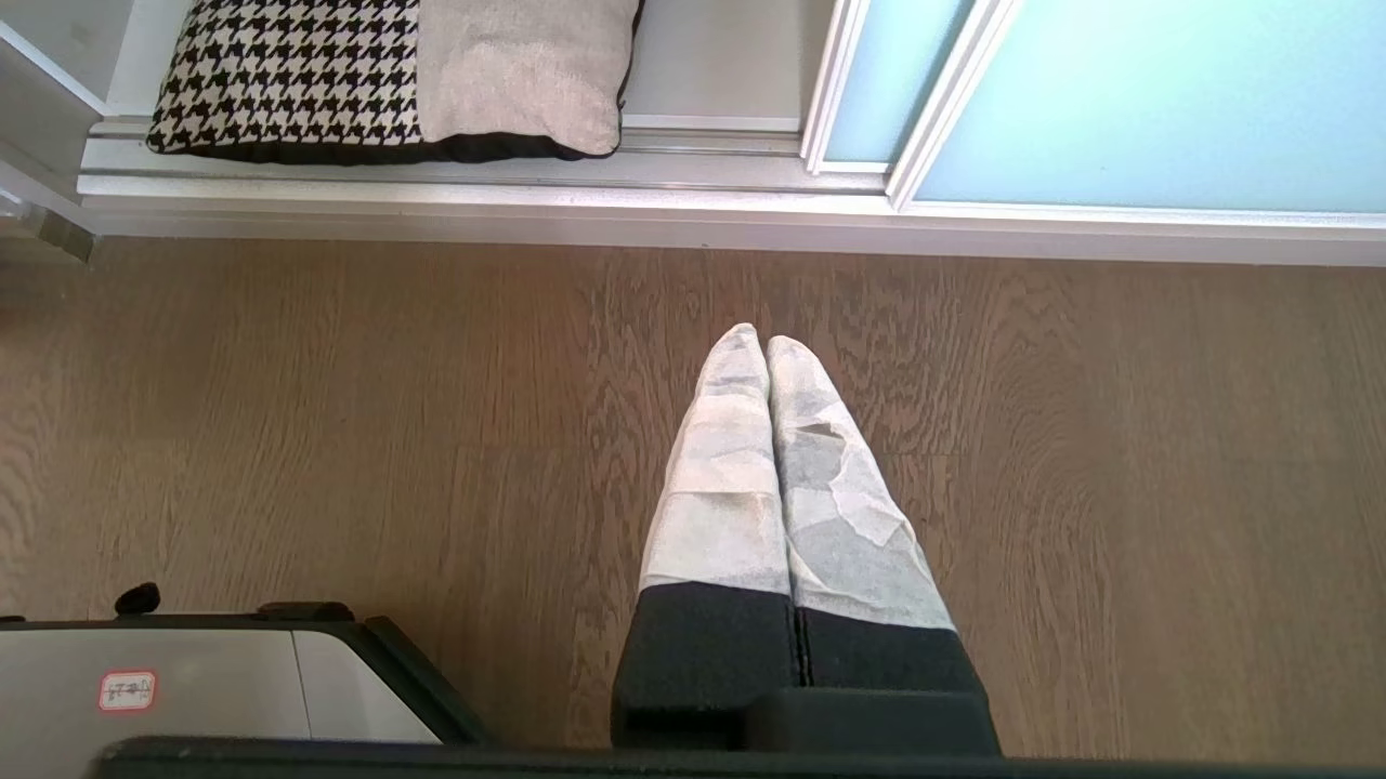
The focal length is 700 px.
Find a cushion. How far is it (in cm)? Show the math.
Pixel: (389, 75)
Opposite edges: (160, 83), (626, 83)
Apparent size = 626 - 160 = 466 px
Physical size ≈ 42.7 cm
Distance = focal length × physical size / apparent size = 700 × 42.7 / 466 = 64.1 cm
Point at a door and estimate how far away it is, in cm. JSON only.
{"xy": [1149, 97], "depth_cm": 55.6}
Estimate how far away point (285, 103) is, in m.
0.635
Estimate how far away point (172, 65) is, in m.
0.634
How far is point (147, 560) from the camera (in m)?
0.702
